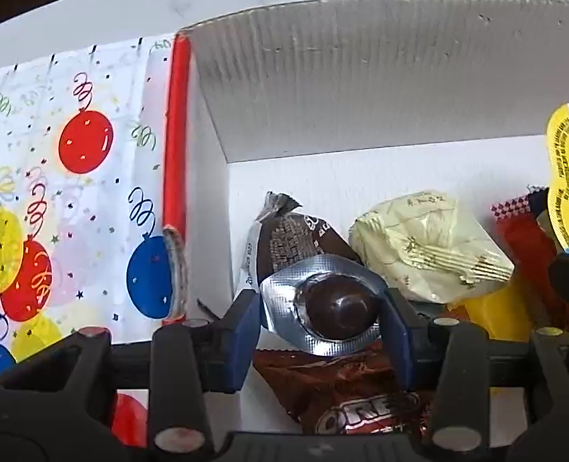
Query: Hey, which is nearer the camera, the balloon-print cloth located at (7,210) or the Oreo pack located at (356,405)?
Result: Oreo pack
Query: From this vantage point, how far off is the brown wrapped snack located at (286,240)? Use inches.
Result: 8.1
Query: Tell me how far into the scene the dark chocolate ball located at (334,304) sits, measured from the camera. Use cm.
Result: 15.3
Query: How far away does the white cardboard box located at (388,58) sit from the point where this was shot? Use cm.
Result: 20.2
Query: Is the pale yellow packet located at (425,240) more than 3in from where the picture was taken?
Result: yes
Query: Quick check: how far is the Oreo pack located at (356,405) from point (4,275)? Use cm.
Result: 22.8
